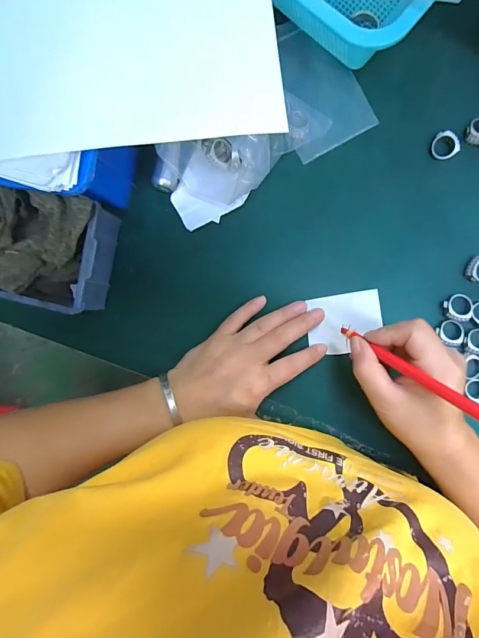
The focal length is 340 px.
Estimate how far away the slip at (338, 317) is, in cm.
32.4
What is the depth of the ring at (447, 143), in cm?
31.2
